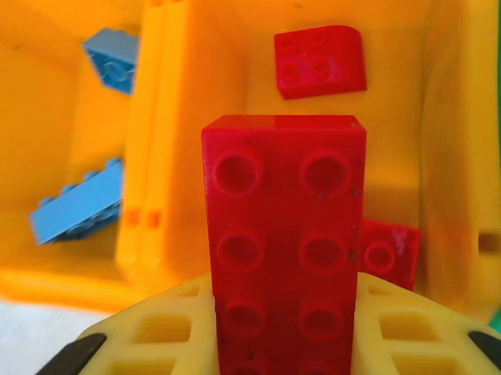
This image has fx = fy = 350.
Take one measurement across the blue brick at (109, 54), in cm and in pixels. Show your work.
Actual size ≈ 3.4 cm
Edges: (104, 84), (114, 30)
Size in pixels = √((114 − 104)² + (84 − 30)²) = 55 px
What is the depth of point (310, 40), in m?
0.182
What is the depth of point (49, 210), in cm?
19.0
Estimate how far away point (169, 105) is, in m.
0.132
